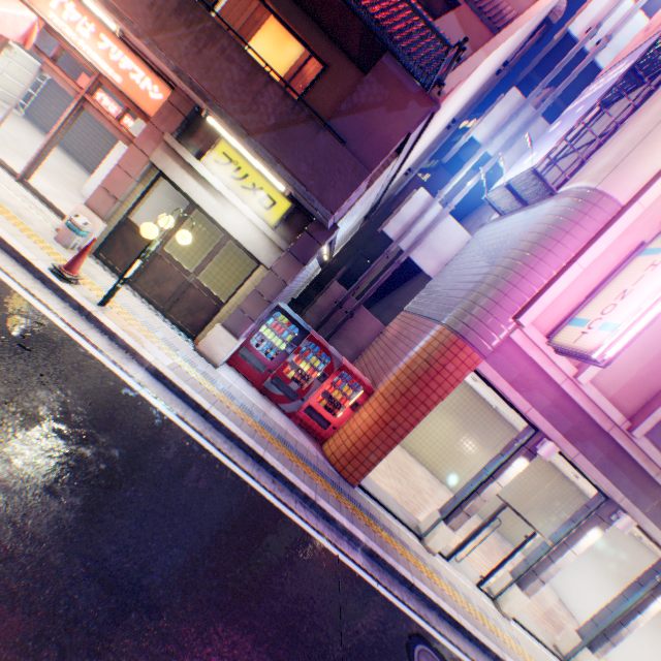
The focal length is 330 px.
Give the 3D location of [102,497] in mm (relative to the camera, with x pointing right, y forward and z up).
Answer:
(-2577, 3740, -1888)

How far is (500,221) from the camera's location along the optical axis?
429 inches

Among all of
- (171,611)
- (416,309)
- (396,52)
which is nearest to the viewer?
(171,611)

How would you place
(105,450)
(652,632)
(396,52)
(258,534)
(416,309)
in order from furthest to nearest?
(652,632)
(416,309)
(396,52)
(258,534)
(105,450)

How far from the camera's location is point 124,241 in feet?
25.2

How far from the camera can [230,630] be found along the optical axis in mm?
3625

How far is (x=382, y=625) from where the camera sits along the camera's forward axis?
17.9 feet

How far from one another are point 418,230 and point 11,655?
12.9m

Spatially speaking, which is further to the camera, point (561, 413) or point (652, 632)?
point (652, 632)

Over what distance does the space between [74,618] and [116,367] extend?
3708 mm

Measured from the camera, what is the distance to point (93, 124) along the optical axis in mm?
13070

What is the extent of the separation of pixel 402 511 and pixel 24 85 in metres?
19.8

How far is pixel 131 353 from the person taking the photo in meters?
6.11

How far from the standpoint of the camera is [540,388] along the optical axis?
8047 millimetres

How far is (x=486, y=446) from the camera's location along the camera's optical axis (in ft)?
53.1

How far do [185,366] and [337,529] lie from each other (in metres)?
4.54

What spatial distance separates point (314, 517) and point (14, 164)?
11.5m

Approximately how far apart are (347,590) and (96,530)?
161 inches

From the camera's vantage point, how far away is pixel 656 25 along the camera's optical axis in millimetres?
9203

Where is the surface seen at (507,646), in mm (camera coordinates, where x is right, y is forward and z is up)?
(4120, 7688, -7339)

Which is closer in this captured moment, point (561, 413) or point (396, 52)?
point (396, 52)

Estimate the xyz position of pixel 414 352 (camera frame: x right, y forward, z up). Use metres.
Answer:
(2.16, 8.48, -0.57)

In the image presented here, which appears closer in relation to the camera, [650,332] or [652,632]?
[650,332]
